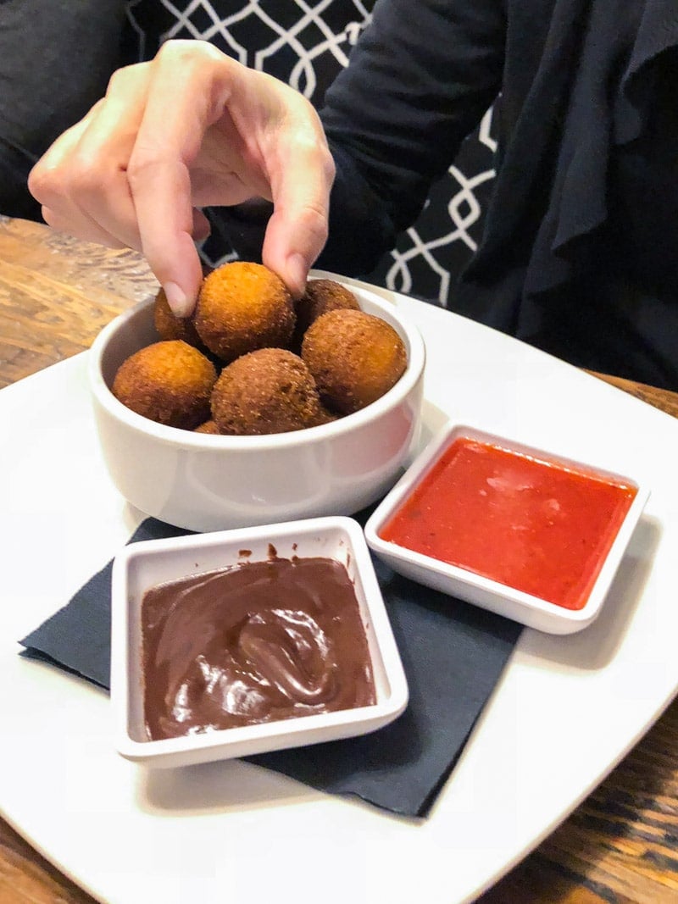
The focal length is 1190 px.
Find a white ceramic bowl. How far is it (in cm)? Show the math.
Location: (254, 461)
Endpoints: (102, 445), (414, 445)
Size in pixels = 414 - 102 = 312 px
Physical size ~ 11.0 cm
Depth = focal length * physical size / size in pixels = 1190 * 11.0 / 312 = 42.0 cm
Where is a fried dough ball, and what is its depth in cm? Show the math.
Location: (266, 394)
Endpoints: (212, 399), (316, 390)
Size in pixels = sqrt((316 - 212)**2 + (399 - 390)**2) = 104 px
Physical size ~ 3.7 cm
Depth = focal length * physical size / size in pixels = 1190 * 3.7 / 104 = 42.3 cm
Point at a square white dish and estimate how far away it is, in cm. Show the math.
Location: (219, 557)
Endpoints: (113, 660), (387, 617)
Size in pixels = sqrt((387 - 113)**2 + (660 - 617)**2) = 277 px
Physical size ~ 8.8 cm
Depth = focal length * physical size / size in pixels = 1190 * 8.8 / 277 = 37.8 cm
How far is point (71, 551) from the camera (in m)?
0.440
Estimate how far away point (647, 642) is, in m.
0.399
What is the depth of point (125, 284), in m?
0.610
